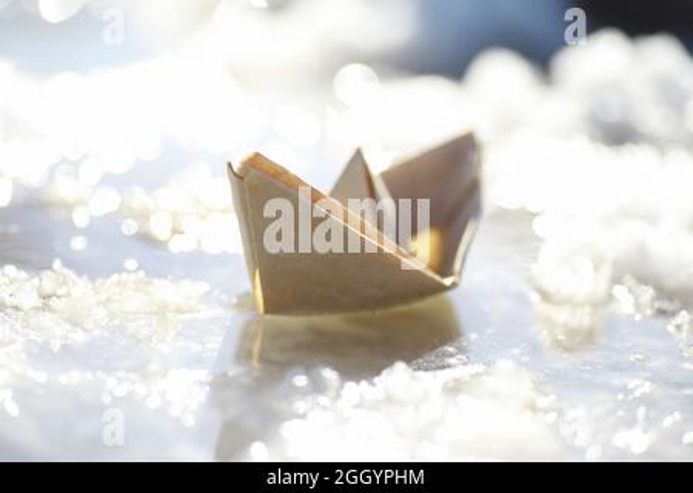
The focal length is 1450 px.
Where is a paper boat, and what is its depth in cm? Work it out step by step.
Location: (333, 213)
Edge pixels: (247, 253), (478, 210)
Apparent size = √((478 - 247)² + (253 - 210)²) = 235 px
Physical size ≈ 11.0 cm
Depth = focal length · physical size / apparent size = 1450 · 11.0 / 235 = 67.9 cm
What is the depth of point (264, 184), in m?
0.646
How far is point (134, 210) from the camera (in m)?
0.854
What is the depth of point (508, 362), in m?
0.648
